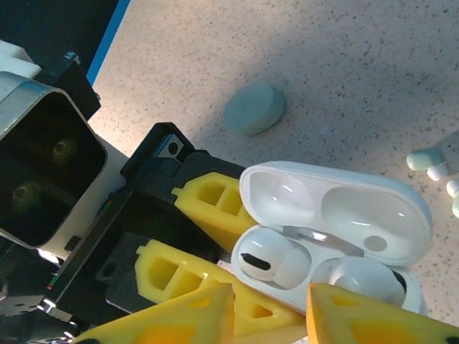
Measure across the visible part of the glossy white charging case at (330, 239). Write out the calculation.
Real size ≈ 5.1 cm
Opposite edges: (244, 233), (429, 246)
Apparent size = √((429 - 244)² + (246 - 233)²) = 185 px
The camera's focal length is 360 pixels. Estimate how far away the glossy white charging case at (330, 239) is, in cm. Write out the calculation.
Depth = focal length × real size / apparent size = 360 × 5.1 / 185 = 9.9 cm
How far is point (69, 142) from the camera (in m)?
0.117
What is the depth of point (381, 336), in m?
0.071
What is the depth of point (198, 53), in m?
0.437
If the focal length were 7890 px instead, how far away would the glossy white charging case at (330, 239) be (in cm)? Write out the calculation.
Depth = focal length × real size / apparent size = 7890 × 5.1 / 185 = 217.5 cm
